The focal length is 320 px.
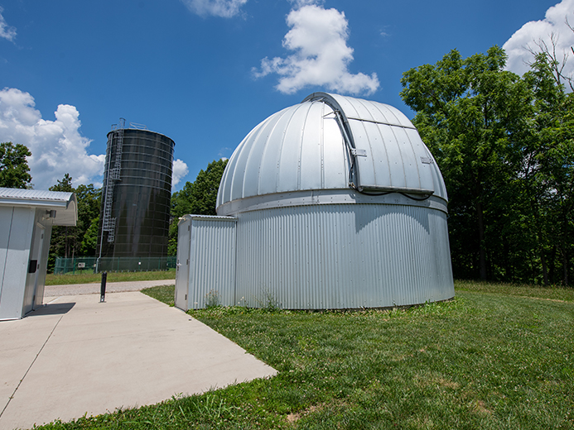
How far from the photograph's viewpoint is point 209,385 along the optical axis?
3785 millimetres

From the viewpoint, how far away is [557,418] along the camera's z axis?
2.91 metres

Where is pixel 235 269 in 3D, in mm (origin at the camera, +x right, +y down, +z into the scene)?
(-1476, 1569, 9194)

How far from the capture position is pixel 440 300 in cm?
886

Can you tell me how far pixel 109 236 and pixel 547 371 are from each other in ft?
107

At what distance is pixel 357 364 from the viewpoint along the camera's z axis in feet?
13.9

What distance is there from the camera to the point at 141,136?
101ft

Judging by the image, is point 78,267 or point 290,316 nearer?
point 290,316

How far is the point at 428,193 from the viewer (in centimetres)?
870

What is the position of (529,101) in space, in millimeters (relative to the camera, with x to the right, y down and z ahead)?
(15569, -7298, 19866)

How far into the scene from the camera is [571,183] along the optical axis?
18.6 meters

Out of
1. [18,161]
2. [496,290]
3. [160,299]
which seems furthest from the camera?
[18,161]

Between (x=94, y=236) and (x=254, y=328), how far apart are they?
48998 mm

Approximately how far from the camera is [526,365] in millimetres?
4237

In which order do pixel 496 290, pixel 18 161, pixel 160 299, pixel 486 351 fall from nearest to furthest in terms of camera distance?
pixel 486 351
pixel 160 299
pixel 496 290
pixel 18 161

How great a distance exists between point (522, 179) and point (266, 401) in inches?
881

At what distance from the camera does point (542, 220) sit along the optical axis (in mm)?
18392

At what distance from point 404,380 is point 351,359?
85 cm

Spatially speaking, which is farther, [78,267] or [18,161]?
[18,161]

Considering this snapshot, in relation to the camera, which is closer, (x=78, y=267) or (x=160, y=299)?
(x=160, y=299)

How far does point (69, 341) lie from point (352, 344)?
16.3 feet

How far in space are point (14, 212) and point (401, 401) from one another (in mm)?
8930

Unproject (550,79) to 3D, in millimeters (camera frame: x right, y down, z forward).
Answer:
(16896, -8679, 19829)
